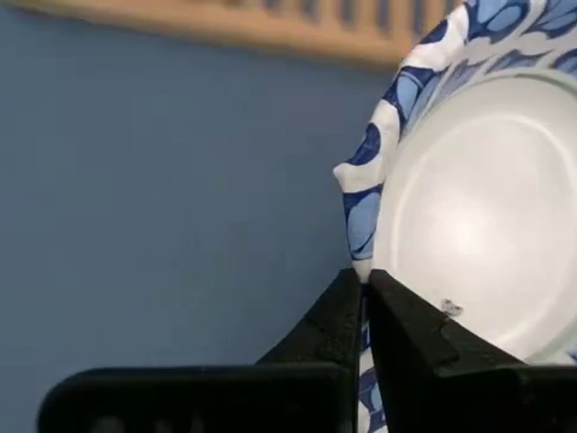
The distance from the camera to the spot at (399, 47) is 26.6 cm.
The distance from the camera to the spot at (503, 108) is 13.8 cm.
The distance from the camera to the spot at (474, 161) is 14.0 cm.
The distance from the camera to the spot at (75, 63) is 25.2 cm.
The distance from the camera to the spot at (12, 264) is 24.2 cm.
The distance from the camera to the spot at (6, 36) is 25.0 cm.
